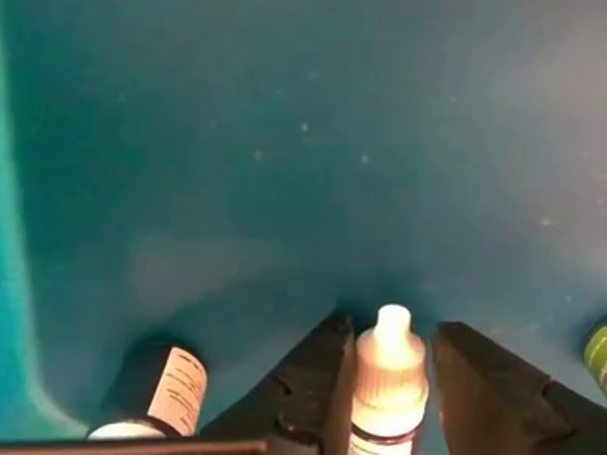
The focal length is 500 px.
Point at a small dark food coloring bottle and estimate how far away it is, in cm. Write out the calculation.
Pixel: (150, 409)
Endpoints: (110, 389), (205, 389)
Size in the image = 205 − 110 = 95 px
Actual size ≈ 1.9 cm
Depth = focal length × actual size / size in the image = 500 × 1.9 / 95 = 10.0 cm
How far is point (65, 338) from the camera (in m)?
0.11
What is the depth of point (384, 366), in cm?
10.1
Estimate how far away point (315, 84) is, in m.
0.09
